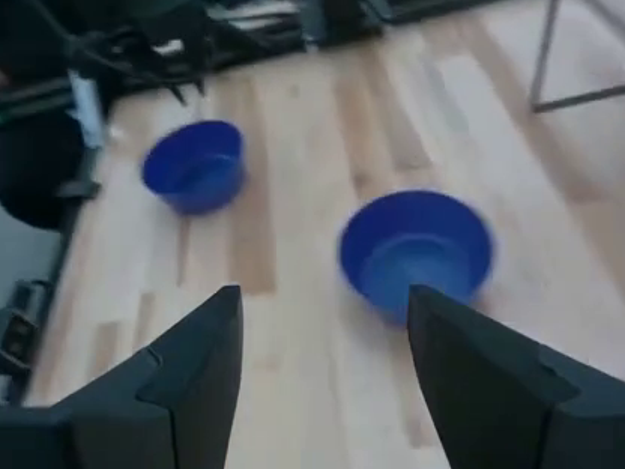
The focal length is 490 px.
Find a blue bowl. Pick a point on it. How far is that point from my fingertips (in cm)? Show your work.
Where the fingertips would meet: pixel (325, 301), depth ~ 10.9 cm
Blue bowl: pixel (415, 239), depth ~ 42.5 cm
Ahead = object depth - fingertip depth = 42.5 - 10.9 = 31.6 cm
Right of the fingertips ~ 10.9 cm
Down from the fingertips ~ 0.0 cm
Distance = sqrt(ahead**2 + right**2 + down**2) = sqrt(31.6**2 + 10.9**2 + 0.0**2) = 33.4 cm
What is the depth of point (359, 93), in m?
0.59
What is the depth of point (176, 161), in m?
0.57
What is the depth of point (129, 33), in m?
0.44
